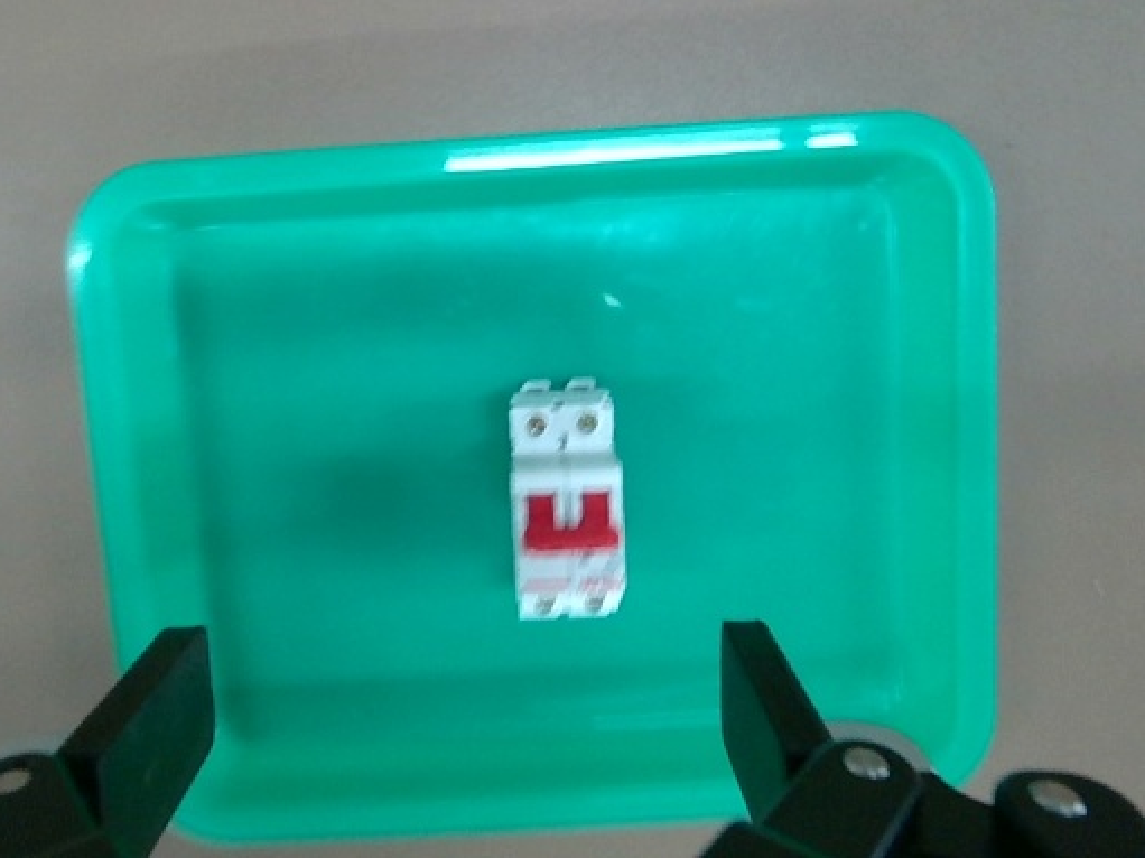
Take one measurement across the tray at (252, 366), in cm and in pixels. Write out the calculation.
Physical span ≈ 33.4 cm
Opposite edges: (98, 513), (996, 453)
Span in the image = √((996 - 98)² + (513 - 453)²) = 900 px
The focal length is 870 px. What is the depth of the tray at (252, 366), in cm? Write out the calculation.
Distance = focal length × physical span / span in the image = 870 × 33.4 / 900 = 32.3 cm
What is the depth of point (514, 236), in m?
0.34
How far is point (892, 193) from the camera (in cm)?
32.4
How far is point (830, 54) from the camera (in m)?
0.33
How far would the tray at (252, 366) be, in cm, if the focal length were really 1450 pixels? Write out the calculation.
Distance = focal length × physical span / span in the image = 1450 × 33.4 / 900 = 53.8 cm
